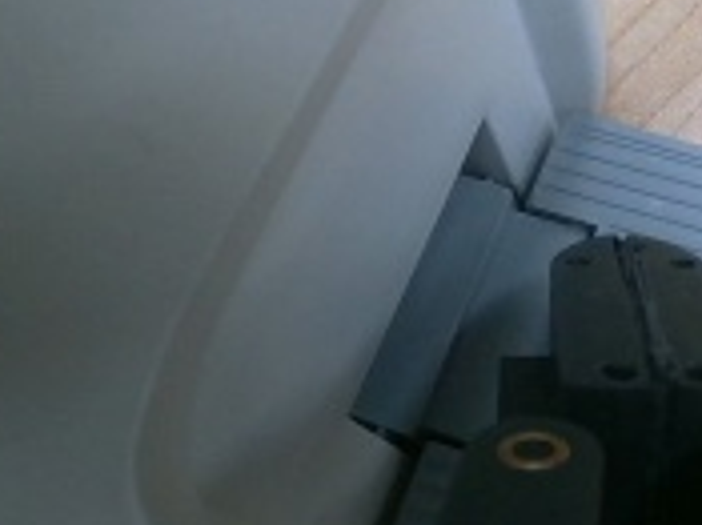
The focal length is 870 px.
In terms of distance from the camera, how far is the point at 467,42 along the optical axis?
0.094 meters

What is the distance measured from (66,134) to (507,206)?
2.32 inches

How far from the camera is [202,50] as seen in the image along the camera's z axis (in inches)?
2.36

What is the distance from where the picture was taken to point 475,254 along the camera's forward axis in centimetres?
10.0

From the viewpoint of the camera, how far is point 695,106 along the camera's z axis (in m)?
0.130

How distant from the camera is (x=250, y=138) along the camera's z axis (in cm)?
6.6

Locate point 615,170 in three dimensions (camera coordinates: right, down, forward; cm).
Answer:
(3.4, -1.2, 11.0)

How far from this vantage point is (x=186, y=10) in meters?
0.058

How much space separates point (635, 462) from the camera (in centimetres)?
7.2

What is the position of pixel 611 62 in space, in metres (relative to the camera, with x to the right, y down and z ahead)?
(0.043, -0.033, 0.139)

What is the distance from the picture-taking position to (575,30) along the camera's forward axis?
113 millimetres

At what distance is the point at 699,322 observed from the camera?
7.9 cm

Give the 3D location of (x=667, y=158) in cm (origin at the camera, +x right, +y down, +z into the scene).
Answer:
(4.4, -1.5, 11.7)
